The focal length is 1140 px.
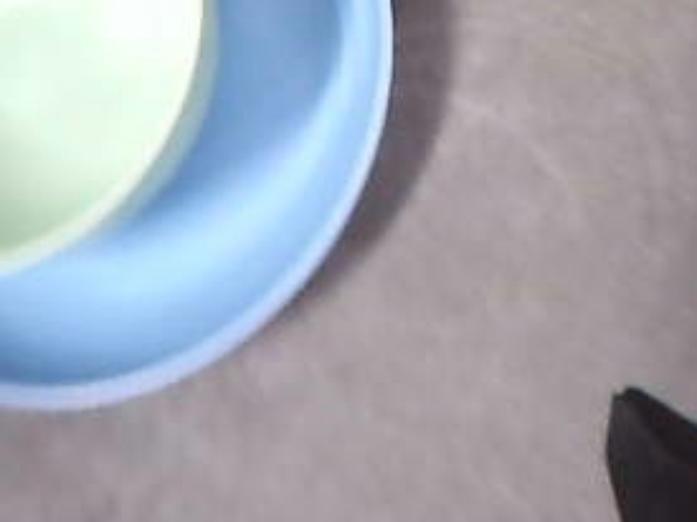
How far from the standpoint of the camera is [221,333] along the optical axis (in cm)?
31.2

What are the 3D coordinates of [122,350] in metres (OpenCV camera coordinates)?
(-0.064, 0.026, 0.325)

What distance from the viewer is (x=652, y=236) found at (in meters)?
0.308

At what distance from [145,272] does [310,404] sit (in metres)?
0.062

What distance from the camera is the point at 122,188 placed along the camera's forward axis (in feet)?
0.916

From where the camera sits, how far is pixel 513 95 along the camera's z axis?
0.320 meters

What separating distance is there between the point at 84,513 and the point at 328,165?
0.407 ft

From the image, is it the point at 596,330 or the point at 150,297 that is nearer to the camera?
the point at 596,330

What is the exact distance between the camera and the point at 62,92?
34.6 cm

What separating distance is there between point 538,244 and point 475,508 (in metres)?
0.072

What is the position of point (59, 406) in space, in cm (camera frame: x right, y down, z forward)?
(-8.0, 4.0, 31.6)

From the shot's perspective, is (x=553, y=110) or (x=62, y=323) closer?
(x=553, y=110)

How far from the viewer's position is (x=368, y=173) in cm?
32.5

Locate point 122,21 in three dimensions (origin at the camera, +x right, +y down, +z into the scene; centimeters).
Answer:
(-6.7, -7.2, 33.4)

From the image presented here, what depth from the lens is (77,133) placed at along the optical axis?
34.2 centimetres

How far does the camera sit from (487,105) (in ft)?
1.055

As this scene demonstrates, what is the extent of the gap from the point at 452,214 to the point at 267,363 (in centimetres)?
6.8

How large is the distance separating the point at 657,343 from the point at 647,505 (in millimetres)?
196

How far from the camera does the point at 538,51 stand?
0.320 meters

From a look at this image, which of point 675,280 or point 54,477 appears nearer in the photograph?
point 675,280

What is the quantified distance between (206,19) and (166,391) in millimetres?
114
